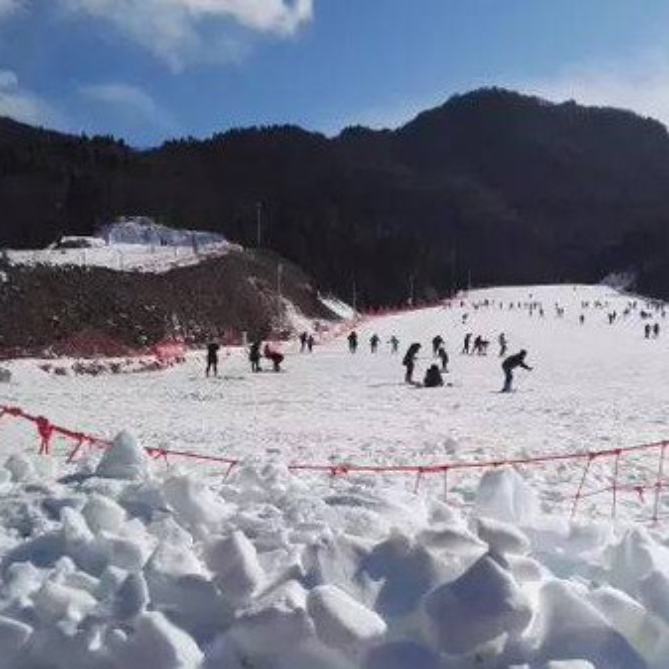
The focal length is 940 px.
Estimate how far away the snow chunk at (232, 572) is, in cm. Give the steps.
Edges: (222, 535), (249, 601)
Physical span ≈ 34.0 cm
Span in pixels = √((249 - 222)² + (601 - 535)²) = 71 px
Distance = focal length × physical span / span in pixels = 940 × 34.0 / 71 = 450.1 cm
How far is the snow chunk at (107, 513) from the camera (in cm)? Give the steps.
Edges: (81, 513), (126, 513)
Physical span ≈ 27.3 cm
Span in pixels = 126 - 81 = 45 px
Distance = focal length × physical span / span in pixels = 940 × 27.3 / 45 = 570.3 cm
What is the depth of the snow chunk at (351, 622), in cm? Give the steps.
Edges: (309, 592), (381, 640)
Physical span ≈ 37.8 cm
Span in pixels = √((381 - 309)² + (640 - 592)²) = 87 px
Distance = focal length × physical span / span in pixels = 940 × 37.8 / 87 = 408.4 cm
